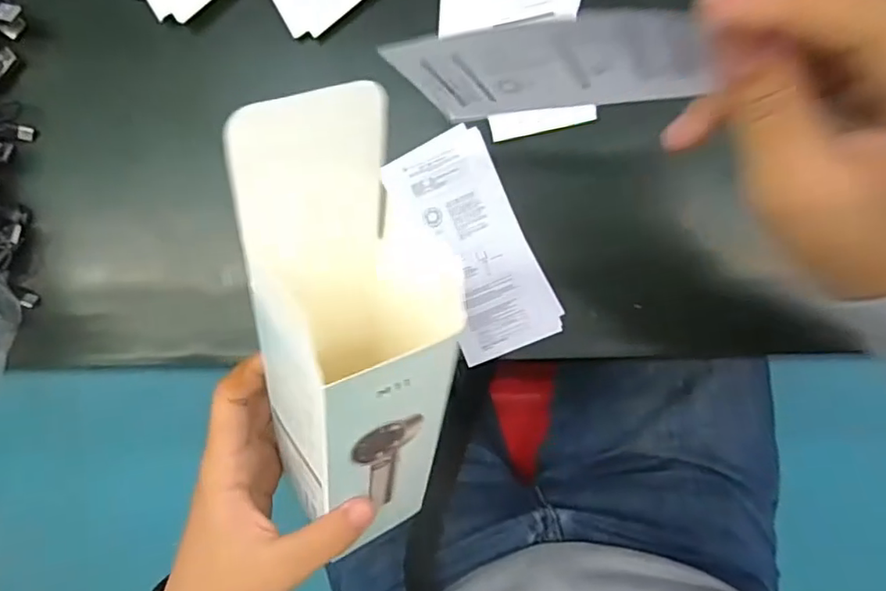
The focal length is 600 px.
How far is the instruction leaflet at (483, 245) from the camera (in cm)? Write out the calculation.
Opposite edges: (423, 143), (520, 348)
Real size ≈ 12.7 cm
Size in pixels = sqrt((520 - 423)^2 + (348 - 143)^2) = 227 px
Distance from the camera = focal length * real size / size in pixels = 600 * 12.7 / 227 = 33.6 cm
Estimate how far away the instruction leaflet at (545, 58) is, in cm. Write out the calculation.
Opposite edges: (397, 71), (707, 39)
Real size ≈ 10.7 cm
Size in pixels = sqrt((707 - 397)^2 + (71 - 39)^2) = 312 px
Distance from the camera = focal length * real size / size in pixels = 600 * 10.7 / 312 = 20.6 cm
